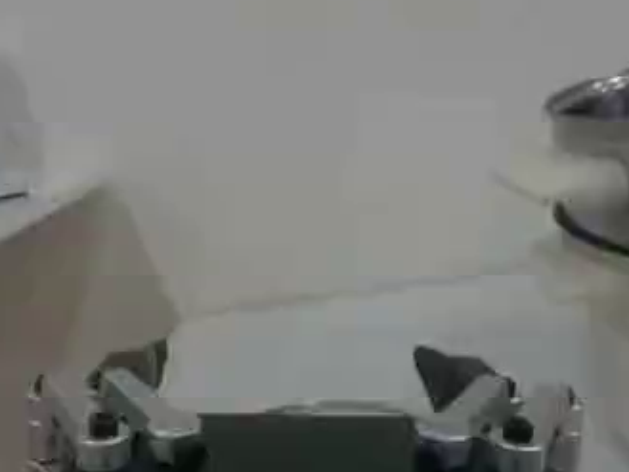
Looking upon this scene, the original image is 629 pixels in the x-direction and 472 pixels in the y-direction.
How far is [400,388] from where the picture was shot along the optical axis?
565 mm

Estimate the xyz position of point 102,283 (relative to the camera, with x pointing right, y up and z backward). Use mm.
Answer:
(-284, -64, -826)

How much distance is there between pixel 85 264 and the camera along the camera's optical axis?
0.819m

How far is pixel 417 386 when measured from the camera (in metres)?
0.559

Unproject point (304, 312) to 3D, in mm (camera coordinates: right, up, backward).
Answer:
(-13, -90, -756)

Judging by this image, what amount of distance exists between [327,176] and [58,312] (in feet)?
1.385

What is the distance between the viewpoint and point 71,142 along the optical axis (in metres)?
0.765

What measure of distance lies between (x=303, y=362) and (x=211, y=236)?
8.58 inches

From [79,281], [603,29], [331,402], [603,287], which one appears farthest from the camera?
[79,281]

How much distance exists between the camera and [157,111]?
0.739 m

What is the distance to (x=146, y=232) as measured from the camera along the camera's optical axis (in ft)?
2.600

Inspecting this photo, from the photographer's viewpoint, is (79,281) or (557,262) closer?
(557,262)

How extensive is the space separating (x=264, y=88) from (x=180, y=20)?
0.125 meters

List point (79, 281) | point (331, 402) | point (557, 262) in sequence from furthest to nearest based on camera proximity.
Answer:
point (79, 281)
point (331, 402)
point (557, 262)

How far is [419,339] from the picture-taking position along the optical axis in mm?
635

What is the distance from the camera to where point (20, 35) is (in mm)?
730

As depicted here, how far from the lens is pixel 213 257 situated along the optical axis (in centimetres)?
79.1

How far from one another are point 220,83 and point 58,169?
0.245 metres

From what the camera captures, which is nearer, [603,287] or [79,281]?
[603,287]

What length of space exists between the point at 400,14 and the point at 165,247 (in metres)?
0.399

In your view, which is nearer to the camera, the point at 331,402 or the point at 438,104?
the point at 331,402

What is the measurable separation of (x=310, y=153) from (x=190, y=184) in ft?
0.507

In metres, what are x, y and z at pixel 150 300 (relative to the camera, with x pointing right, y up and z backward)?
(-0.218, -0.086, -0.824)
